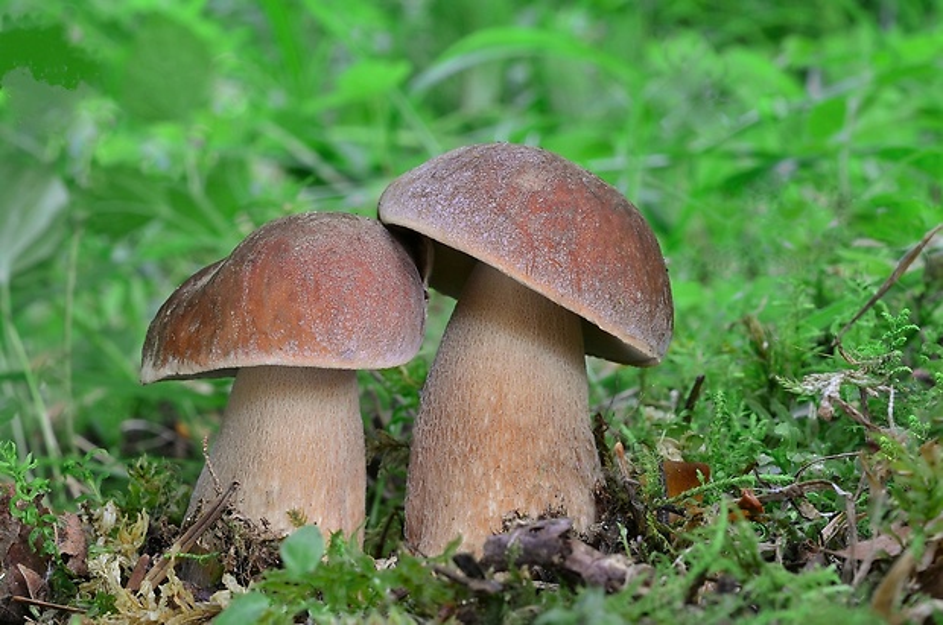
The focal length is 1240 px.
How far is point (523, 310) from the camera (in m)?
0.446
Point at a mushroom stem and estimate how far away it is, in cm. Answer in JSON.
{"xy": [501, 418], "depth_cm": 44.0}
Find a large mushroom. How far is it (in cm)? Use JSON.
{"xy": [522, 333], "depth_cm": 44.6}
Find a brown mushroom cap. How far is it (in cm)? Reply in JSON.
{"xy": [543, 241], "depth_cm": 39.8}
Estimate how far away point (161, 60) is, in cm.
60.2
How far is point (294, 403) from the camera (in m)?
0.440
